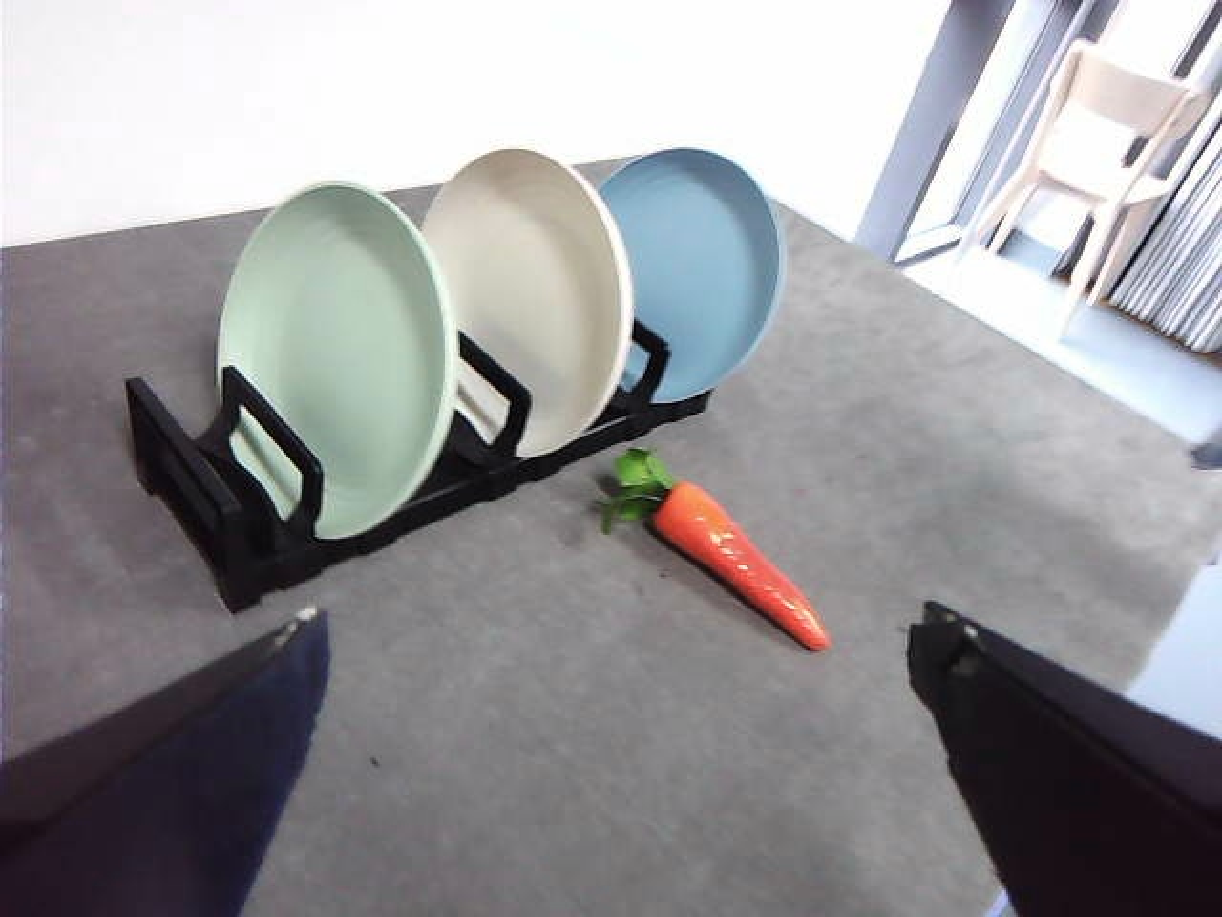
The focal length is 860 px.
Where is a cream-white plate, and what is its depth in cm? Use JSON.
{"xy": [537, 295], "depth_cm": 58.8}
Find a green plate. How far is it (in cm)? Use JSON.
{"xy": [346, 352], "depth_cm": 53.2}
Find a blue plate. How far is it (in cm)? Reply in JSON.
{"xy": [697, 258], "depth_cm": 68.7}
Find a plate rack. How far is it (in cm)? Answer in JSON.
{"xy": [212, 505], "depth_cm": 44.3}
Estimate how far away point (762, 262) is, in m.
0.665
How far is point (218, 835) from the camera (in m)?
0.101
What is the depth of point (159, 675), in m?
0.439
